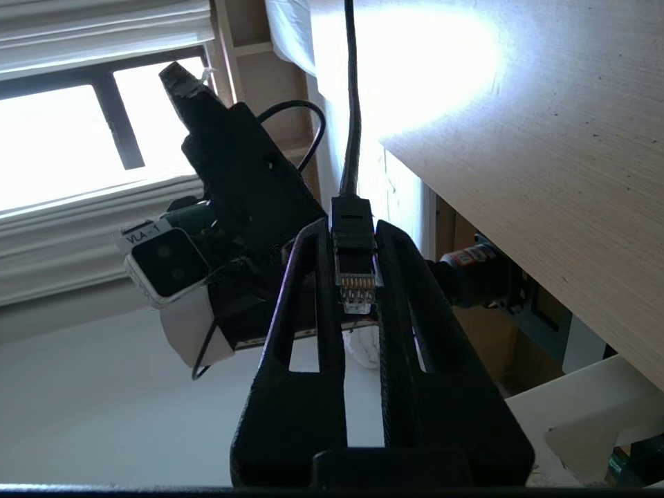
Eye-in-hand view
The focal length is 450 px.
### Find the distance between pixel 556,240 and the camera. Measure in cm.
42.6

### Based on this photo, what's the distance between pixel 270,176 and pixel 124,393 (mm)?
2308

